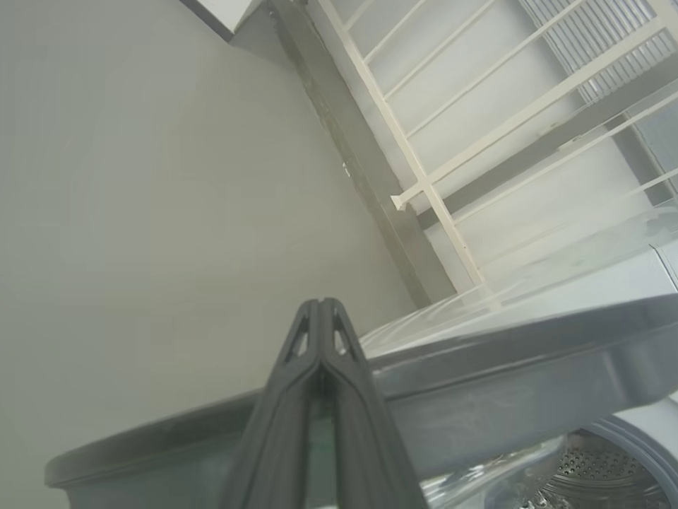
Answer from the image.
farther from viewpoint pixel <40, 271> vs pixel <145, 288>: Pixel <145, 288>.
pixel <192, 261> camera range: 71.2 centimeters.
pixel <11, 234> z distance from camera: 51.1 centimeters.
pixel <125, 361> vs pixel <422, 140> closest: Pixel <125, 361>.
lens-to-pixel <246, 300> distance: 75.8 centimeters.
